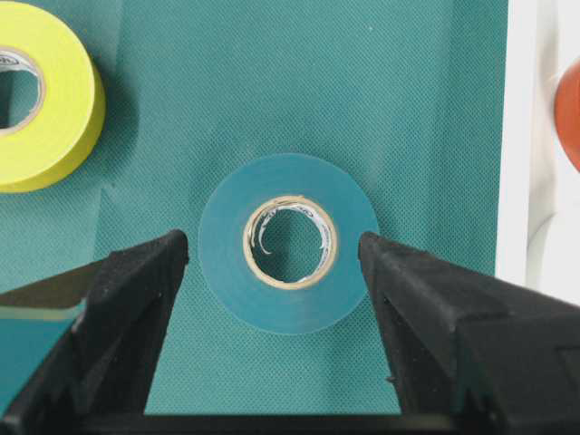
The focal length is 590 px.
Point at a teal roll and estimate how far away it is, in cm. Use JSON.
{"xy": [288, 300], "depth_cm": 22.7}
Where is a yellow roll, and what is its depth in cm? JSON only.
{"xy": [46, 100], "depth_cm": 22.8}
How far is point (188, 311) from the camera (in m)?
0.239
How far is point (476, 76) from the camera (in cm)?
26.2
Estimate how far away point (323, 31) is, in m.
0.260
